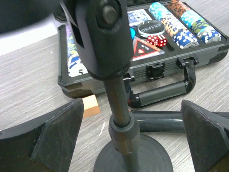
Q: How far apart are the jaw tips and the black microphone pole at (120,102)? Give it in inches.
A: 2.0 inches
